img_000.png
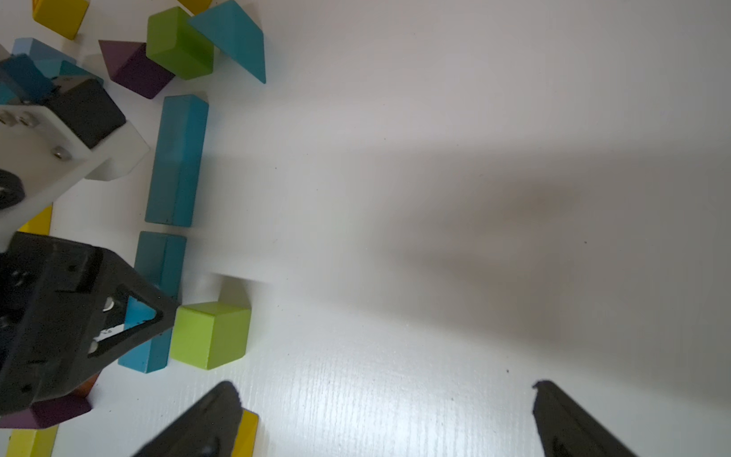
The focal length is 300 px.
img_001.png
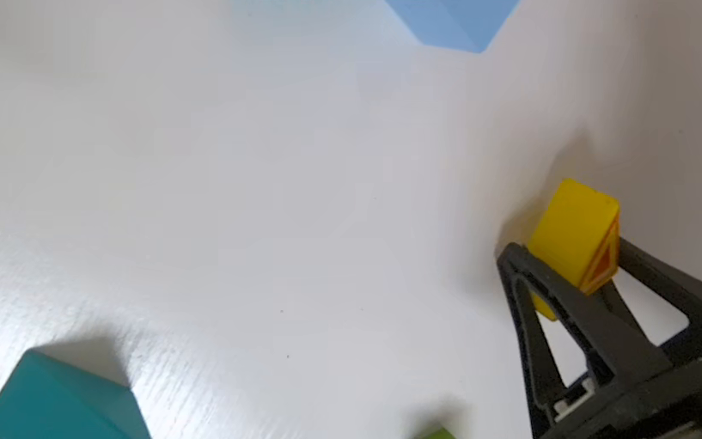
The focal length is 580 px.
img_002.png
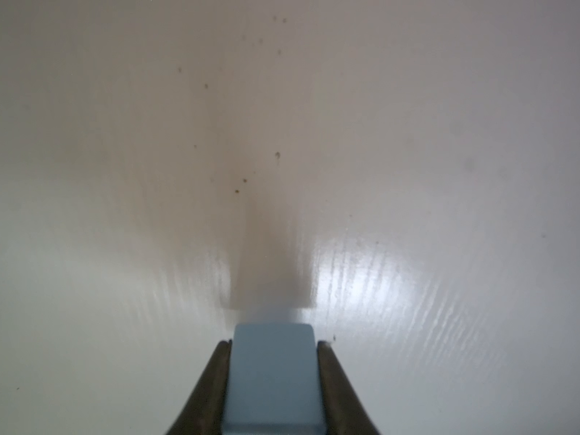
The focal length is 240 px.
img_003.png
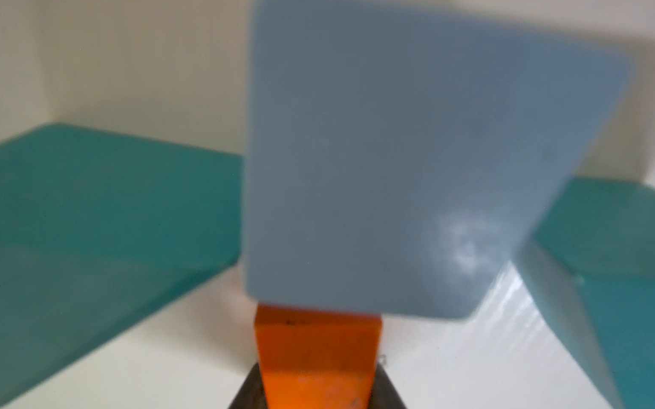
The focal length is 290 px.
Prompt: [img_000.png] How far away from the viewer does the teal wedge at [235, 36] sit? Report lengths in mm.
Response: About 200 mm

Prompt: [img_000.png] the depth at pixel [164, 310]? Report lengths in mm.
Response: About 195 mm

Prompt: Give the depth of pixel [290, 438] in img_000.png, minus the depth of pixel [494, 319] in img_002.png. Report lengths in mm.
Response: 69 mm

